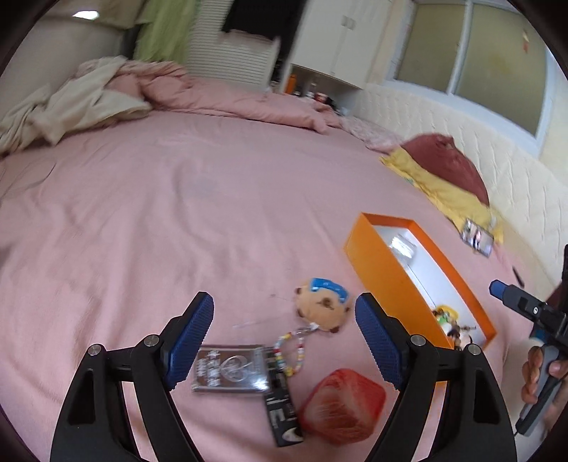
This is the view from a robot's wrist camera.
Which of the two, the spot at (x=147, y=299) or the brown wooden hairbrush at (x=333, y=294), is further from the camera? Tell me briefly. I don't see the brown wooden hairbrush anywhere in the frame.
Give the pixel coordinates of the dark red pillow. (x=447, y=164)
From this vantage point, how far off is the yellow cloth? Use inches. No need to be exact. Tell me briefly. The depth is 26 inches.
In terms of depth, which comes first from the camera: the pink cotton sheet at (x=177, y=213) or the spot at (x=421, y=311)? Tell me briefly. That would be the spot at (x=421, y=311).
